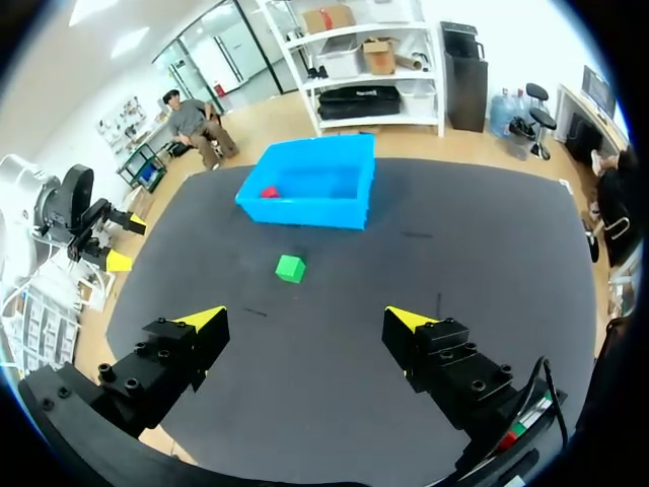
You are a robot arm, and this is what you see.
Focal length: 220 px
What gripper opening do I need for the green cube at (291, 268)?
~4.0 cm
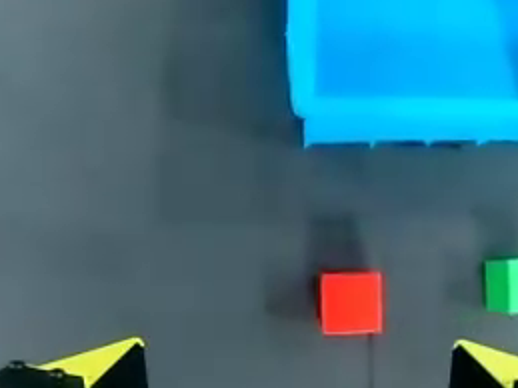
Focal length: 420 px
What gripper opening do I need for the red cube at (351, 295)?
~3.1 cm
